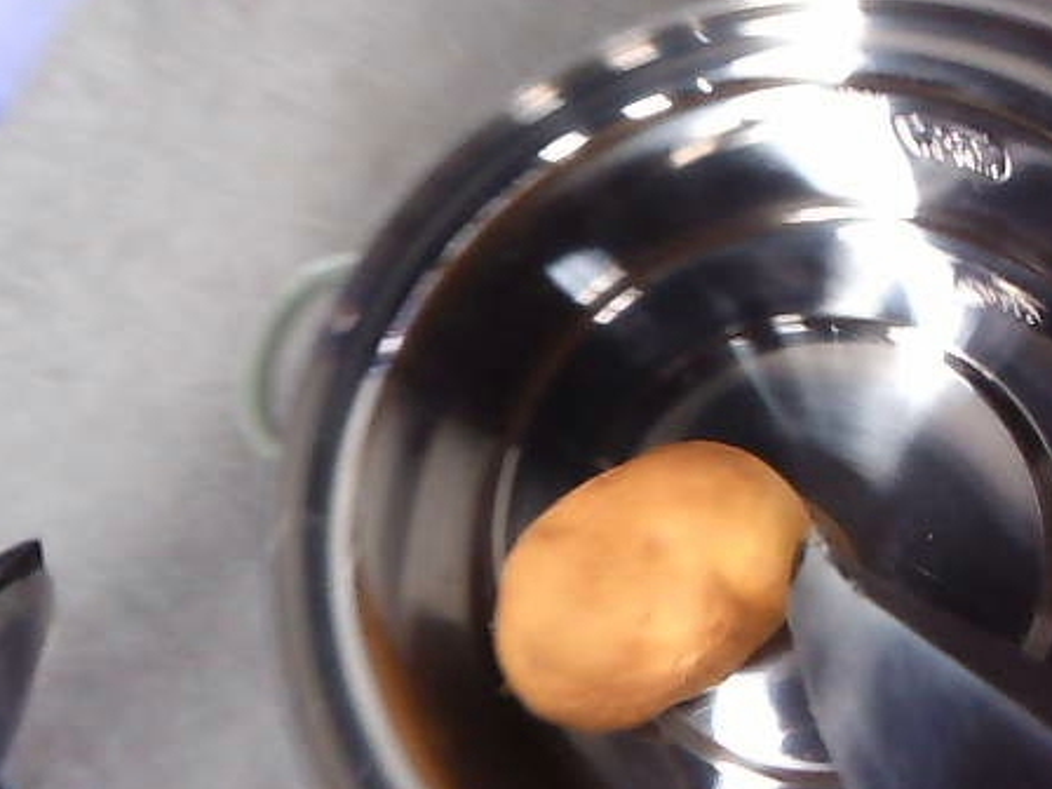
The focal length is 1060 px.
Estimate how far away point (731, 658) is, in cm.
26.0
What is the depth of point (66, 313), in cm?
57.5
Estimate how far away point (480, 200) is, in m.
0.282
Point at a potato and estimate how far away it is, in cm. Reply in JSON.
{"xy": [651, 583], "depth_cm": 25.7}
